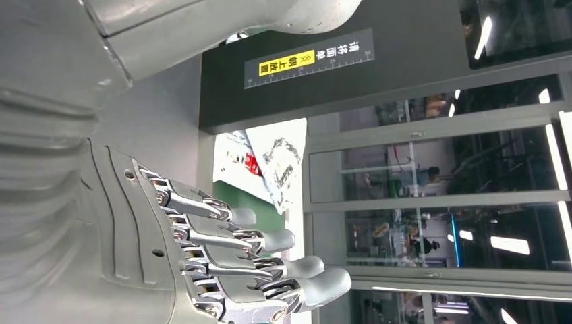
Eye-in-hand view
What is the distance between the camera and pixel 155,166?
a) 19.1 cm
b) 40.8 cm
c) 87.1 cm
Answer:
b
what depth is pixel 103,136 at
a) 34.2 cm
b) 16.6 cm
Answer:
a
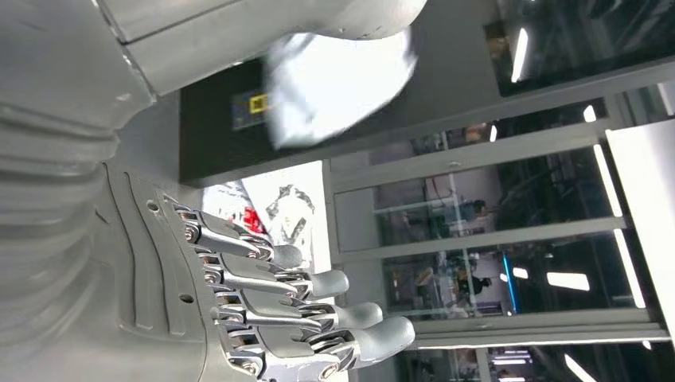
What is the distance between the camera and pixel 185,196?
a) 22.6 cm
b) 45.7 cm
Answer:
b
